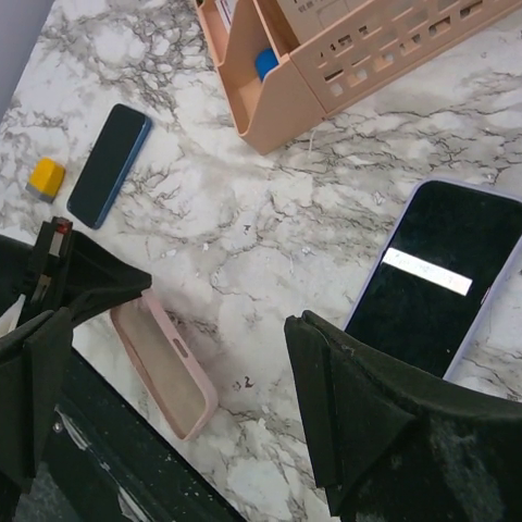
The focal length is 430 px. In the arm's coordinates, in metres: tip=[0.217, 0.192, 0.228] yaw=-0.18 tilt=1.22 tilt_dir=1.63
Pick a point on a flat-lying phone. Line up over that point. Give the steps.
Flat-lying phone: at (439, 272)
Going straight down, the gripper lands at: (351, 354)
Error right in the picture: about 0.069 m
Error up in the picture: about 0.048 m
Picture right, in the arm's axes = (cos(yaw), sin(yaw)) = (cos(-0.18), sin(-0.18)) = (0.984, -0.179)
Picture up, in the arm's axes = (-sin(yaw), cos(yaw)) = (0.179, 0.984)
Move = error right * picture right + error up * picture up = 0.069 * (0.984, -0.179) + 0.048 * (0.179, 0.984) = (0.076, 0.035) m
New position = tip + move = (0.217, 0.192) + (0.076, 0.035) = (0.293, 0.227) m
Length of the move = sqrt(0.076^2 + 0.035^2) = 0.084 m
Lined up to begin with (within 0.02 m)? 0.084 >= 0.02, so no
